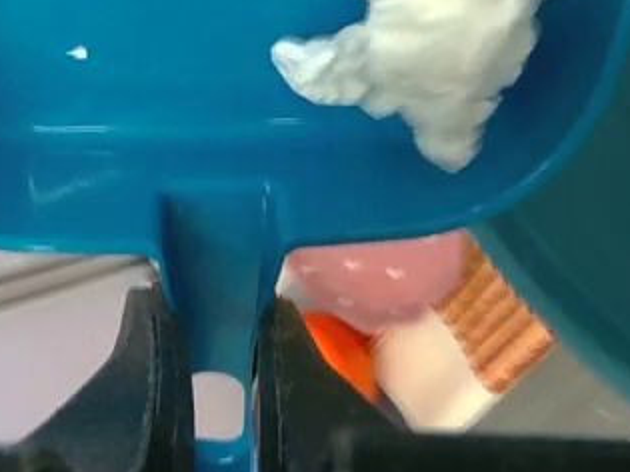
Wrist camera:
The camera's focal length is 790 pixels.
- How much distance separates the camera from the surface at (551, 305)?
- I'd estimate 16.6 centimeters.
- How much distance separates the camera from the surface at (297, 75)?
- I'd estimate 12.3 centimeters.
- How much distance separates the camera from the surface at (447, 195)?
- I'd estimate 12.3 centimeters.
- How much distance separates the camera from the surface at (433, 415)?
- I'd estimate 57.8 centimeters.
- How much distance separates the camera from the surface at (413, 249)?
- I'd estimate 54.0 centimeters.
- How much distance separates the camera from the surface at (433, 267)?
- I'd estimate 52.9 centimeters.
